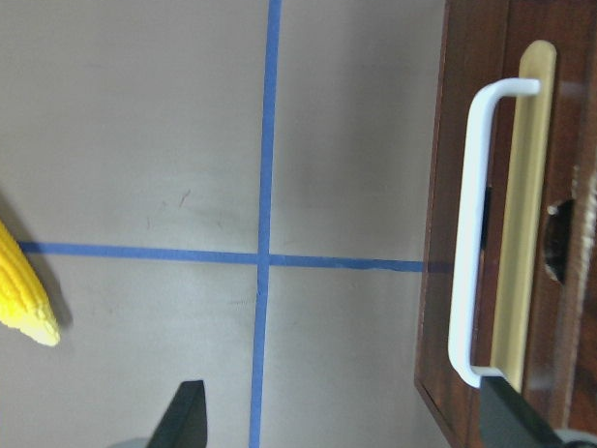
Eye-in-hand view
[request] How much extra depth does pixel (320, 60) have over pixel (534, 373)? Reply in plain English.
[reply] Along the depth axis, pixel (320, 60) lies beyond pixel (534, 373) by 0.151 m.
[request] Give the depth of pixel (13, 163) relative to the camera. Reply in plain English.
[reply] The estimated depth of pixel (13, 163) from the camera is 0.380 m.
[request] Which is farther away in this picture, pixel (514, 380) or pixel (74, 398)? Reply in plain English.
[reply] Between pixel (74, 398) and pixel (514, 380), the one that lies farther from the camera is pixel (74, 398).
[request] When you look at this picture and think about how far things are from the camera, which would you say is nearer, pixel (565, 286) or pixel (265, 190)? Reply in plain English.
[reply] Checking pixel (565, 286) against pixel (265, 190), the one with less depth is pixel (565, 286).
[request] Now find how far pixel (514, 380) is from pixel (320, 60). Reply in plain English.
[reply] The straight-line distance between pixel (320, 60) and pixel (514, 380) is 0.280 m.
